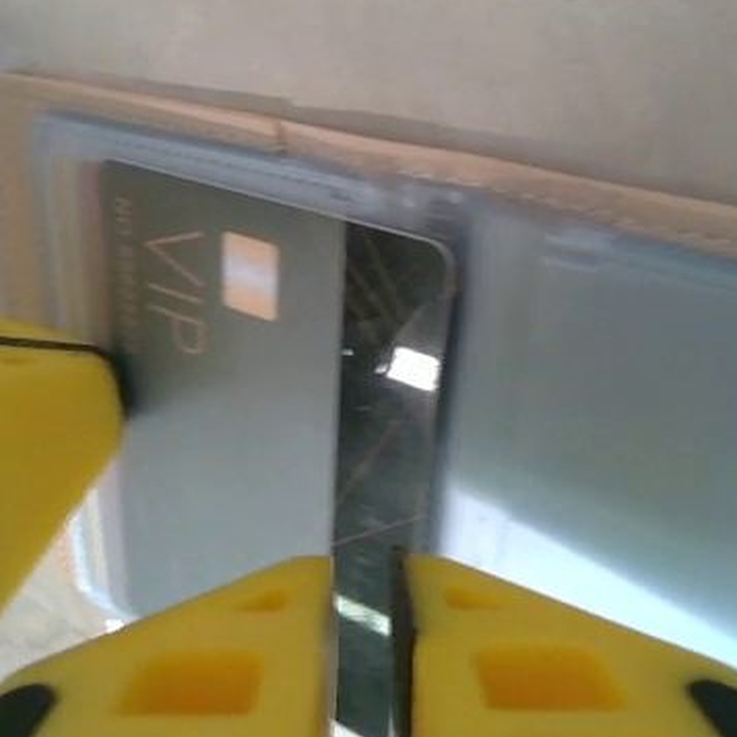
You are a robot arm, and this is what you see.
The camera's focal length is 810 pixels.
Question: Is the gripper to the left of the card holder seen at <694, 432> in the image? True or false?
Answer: true

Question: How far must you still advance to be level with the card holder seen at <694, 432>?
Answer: Counting only the direction the gripper points, the card holder seen at <694, 432> is ahead of the jaw tips by 0.3 inches.

